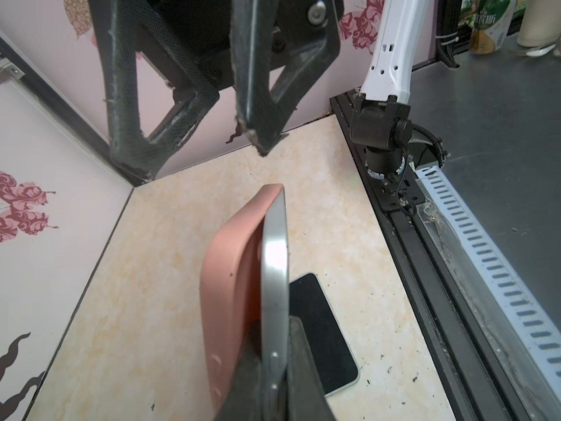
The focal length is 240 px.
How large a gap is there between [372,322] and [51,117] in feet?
3.06

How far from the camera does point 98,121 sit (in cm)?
69.5

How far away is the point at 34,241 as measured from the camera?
54.8 cm

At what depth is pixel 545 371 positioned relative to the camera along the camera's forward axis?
0.865 ft

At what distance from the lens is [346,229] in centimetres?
43.7

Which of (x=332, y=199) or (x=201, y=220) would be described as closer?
(x=332, y=199)

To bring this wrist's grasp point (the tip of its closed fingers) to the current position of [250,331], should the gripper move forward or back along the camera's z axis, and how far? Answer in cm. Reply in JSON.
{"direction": "back", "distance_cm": 1.9}

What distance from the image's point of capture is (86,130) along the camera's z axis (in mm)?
698

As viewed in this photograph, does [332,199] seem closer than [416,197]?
No

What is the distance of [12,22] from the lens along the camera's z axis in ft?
1.67

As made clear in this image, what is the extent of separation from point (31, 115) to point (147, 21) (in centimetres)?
80.2

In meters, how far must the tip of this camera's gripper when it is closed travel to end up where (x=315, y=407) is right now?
0.04

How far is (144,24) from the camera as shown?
9.7cm

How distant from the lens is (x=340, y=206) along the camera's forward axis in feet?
1.54

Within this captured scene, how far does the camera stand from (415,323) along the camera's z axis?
32.4 centimetres

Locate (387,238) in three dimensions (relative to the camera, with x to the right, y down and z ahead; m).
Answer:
(0.178, 0.043, 0.404)

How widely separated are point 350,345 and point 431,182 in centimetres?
29.5

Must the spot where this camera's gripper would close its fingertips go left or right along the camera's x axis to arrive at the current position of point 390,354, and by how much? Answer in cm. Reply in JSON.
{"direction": "right", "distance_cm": 14.6}

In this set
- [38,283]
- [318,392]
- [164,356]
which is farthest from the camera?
[38,283]

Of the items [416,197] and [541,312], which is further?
[416,197]

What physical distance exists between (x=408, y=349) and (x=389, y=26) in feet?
1.34

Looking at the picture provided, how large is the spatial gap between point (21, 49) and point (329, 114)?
0.82 meters

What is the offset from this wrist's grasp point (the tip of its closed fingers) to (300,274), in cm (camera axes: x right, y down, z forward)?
(3.9, 5.6, 32.1)

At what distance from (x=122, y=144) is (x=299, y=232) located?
0.40 m

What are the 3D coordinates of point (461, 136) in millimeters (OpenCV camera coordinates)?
(348, -134, 462)

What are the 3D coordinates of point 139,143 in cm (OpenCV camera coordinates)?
(-5.6, -2.5, 9.0)

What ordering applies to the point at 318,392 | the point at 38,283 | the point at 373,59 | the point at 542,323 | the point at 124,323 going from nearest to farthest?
the point at 318,392 < the point at 542,323 < the point at 373,59 < the point at 124,323 < the point at 38,283
